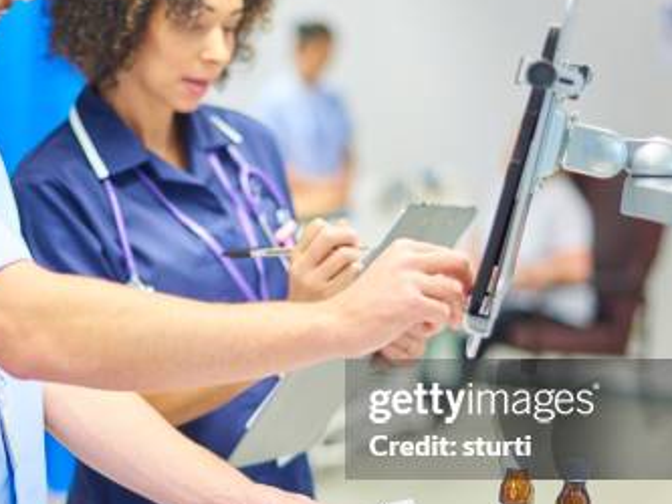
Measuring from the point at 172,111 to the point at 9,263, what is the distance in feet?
2.92

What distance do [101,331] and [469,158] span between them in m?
5.30

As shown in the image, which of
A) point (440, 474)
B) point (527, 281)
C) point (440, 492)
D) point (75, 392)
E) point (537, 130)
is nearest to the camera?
point (537, 130)

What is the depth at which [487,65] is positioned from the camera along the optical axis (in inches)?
251

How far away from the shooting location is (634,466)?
16.4 feet

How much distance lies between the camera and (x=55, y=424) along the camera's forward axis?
5.26 feet

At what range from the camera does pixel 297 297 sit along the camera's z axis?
1.77m

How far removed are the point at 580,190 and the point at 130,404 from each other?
433 cm

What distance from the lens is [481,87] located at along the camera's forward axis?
6375mm

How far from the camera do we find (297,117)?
625cm

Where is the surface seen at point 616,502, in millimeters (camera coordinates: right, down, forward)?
(885, 795, 4282)

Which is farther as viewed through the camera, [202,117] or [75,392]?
[202,117]

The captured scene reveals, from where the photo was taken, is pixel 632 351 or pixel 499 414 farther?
pixel 632 351

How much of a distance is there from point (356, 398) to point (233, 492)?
3.02 ft

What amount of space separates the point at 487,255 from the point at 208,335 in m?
0.28

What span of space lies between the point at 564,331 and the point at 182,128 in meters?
3.68

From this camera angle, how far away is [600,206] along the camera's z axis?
5.75 meters

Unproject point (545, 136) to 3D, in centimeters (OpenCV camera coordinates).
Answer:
(19, -11, 125)

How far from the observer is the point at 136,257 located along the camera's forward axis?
186cm

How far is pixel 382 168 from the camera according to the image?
6.47 m

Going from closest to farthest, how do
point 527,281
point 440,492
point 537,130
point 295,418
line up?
point 537,130, point 295,418, point 440,492, point 527,281

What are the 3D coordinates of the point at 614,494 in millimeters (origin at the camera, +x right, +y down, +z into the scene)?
(891, 781, 4341)

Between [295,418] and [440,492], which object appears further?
[440,492]
